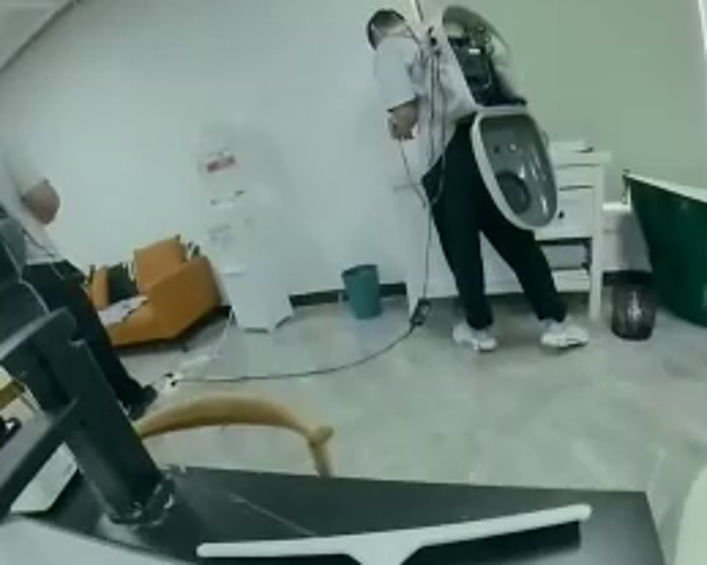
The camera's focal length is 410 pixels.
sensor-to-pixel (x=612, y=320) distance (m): 1.8
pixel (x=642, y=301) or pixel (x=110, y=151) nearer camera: pixel (x=642, y=301)
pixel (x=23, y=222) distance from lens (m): 1.4
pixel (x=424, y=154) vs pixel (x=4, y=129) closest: pixel (x=424, y=154)
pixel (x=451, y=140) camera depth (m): 1.6
